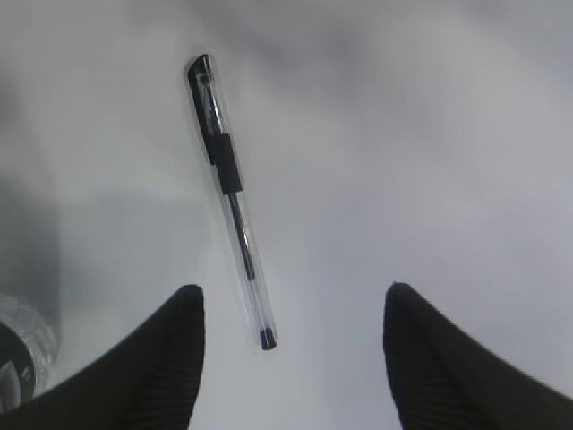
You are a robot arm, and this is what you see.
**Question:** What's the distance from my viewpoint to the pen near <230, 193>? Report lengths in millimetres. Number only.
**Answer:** 221

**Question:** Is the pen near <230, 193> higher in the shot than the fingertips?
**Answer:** yes

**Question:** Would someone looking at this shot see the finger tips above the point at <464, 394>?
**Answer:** yes

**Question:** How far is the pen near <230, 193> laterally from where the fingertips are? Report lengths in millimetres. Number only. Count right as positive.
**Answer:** -31

